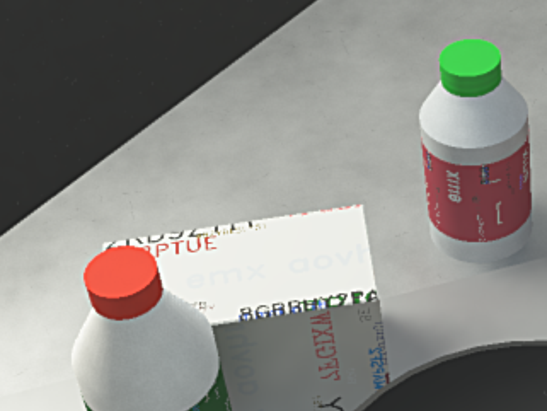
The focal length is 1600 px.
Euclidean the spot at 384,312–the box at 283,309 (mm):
107
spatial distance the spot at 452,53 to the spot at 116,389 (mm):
248
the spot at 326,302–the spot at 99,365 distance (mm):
117
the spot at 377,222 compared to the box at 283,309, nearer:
box at 283,309
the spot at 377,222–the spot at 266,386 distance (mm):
151
